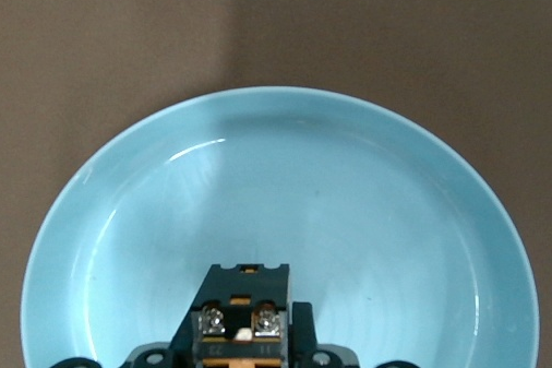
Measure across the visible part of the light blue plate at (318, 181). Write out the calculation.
Physical span: about 16.8 cm
Edge pixels: (45, 218), (530, 273)
Apparent span = sqrt((530 - 45)^2 + (273 - 218)^2) = 488 px
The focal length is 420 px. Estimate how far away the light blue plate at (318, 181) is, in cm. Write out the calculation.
Distance from the camera = focal length * physical span / apparent span = 420 * 16.8 / 488 = 14.5 cm
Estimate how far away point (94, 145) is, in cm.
16.1
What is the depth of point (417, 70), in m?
0.153
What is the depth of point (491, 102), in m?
0.154
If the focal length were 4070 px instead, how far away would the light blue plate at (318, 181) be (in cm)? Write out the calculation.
Distance from the camera = focal length * physical span / apparent span = 4070 * 16.8 / 488 = 140.1 cm
